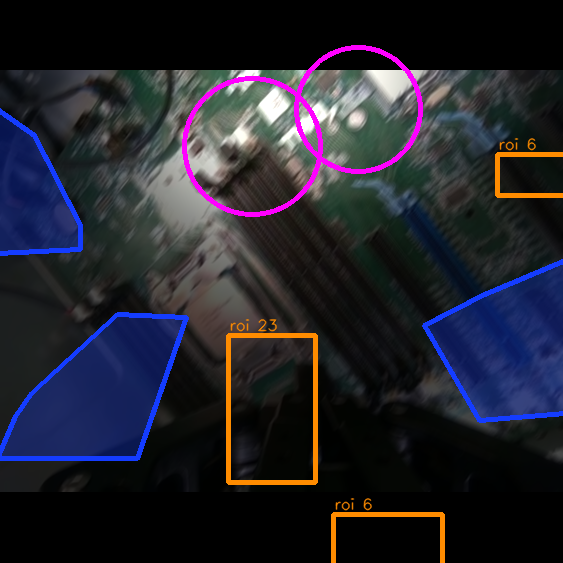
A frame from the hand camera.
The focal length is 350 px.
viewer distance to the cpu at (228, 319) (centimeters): 20.0
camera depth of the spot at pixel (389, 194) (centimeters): 14.9
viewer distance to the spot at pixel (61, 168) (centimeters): 21.7
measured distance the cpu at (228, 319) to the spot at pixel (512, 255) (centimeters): 14.6
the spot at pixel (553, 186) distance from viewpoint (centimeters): 14.4
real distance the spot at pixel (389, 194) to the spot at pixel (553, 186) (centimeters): 6.8
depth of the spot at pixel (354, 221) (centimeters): 17.2
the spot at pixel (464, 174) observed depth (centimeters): 15.2
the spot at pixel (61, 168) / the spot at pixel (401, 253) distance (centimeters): 21.2
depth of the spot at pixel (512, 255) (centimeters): 15.5
